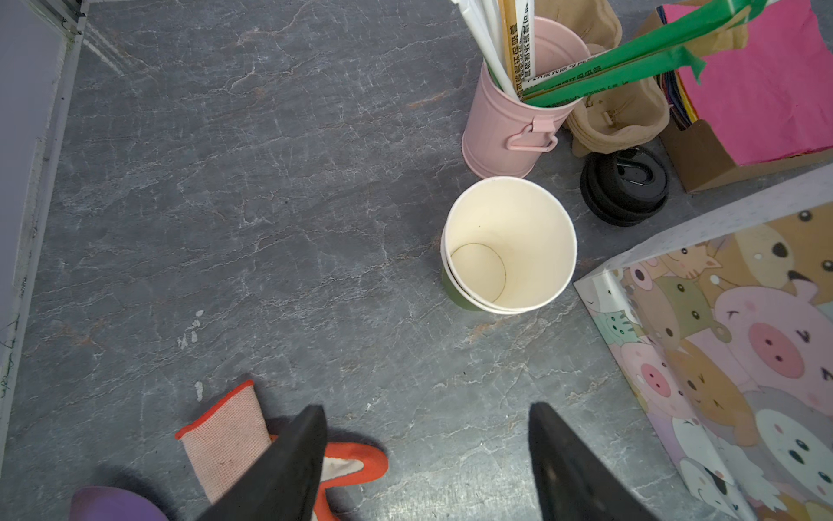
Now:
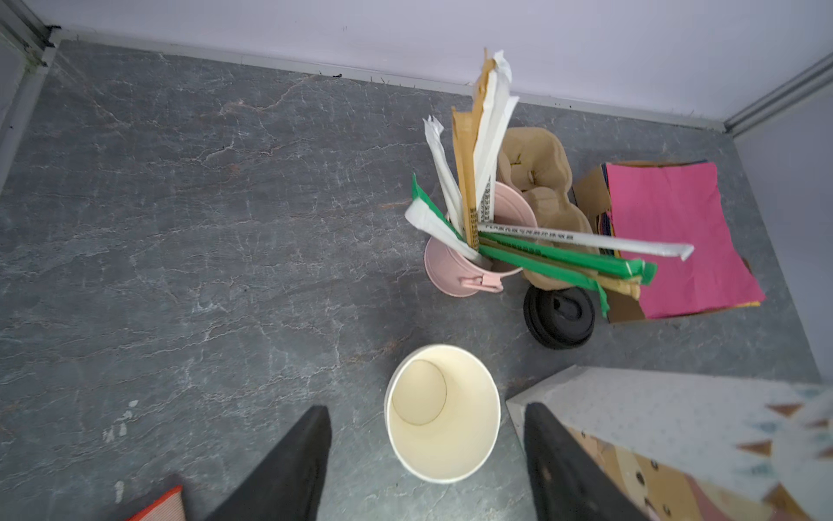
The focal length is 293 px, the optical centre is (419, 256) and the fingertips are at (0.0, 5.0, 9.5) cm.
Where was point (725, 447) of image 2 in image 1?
out of view
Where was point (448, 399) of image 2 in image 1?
[508, 278]
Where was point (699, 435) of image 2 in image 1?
out of view
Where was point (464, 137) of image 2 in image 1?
out of view
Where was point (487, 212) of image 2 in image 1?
[528, 62]
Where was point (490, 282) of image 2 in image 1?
[542, 127]
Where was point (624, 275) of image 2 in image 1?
[724, 20]
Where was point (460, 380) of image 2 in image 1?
[521, 244]
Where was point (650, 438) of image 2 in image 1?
[787, 207]
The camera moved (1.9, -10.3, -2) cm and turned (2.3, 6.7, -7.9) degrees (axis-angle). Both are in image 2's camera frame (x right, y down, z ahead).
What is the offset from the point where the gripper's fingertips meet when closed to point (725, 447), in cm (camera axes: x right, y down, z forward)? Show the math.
Match in image 1: out of view, so can't triangulate
Estimated depth ≈ 15.9 cm
Right of the camera ≈ 16.7 cm
Down from the camera ≈ 9.7 cm
From the fingertips = (right, down, depth) − fingertips = (16.7, 9.7, 15.9) − (0.0, 5.0, 9.5) = (16.7, 4.7, 6.4) cm
Between the fingers? no
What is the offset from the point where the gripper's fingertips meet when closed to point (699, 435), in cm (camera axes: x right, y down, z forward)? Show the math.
Match in image 1: out of view, so can't triangulate
Estimated depth ≈ 17.4 cm
Right of the camera ≈ 16.7 cm
Down from the camera ≈ 10.0 cm
From the fingertips = (right, down, depth) − fingertips = (16.7, 10.0, 17.4) − (0.0, 5.0, 9.5) = (16.7, 5.0, 7.9) cm
Between the fingers? no
